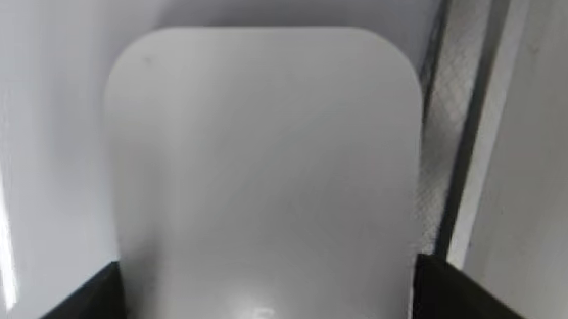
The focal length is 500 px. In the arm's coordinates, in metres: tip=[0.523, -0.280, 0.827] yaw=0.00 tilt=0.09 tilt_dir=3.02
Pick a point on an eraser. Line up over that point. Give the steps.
Eraser: at (266, 236)
Going straight down, the gripper lands at: (272, 291)
Error right in the picture ≈ -0.001 m
Error up in the picture ≈ 0.022 m
Picture right, in the arm's axes = (cos(yaw), sin(yaw)) = (cos(0.00), sin(0.00)) = (1.000, 0.000)
Picture up, in the arm's axes = (-sin(yaw), cos(yaw)) = (0.000, 1.000)
Move = error right × picture right + error up × picture up = -0.001 × (1.000, 0.000) + 0.022 × (0.000, 1.000) = (-0.001, 0.022) m
Target = tip + move = (0.523, -0.280) + (-0.001, 0.022) = (0.522, -0.258) m
Length of the move = √((-0.001)² + 0.022²) = 0.022 m
Lined up already (within 0.02 m)? 0.022 ≥ 0.02, so no
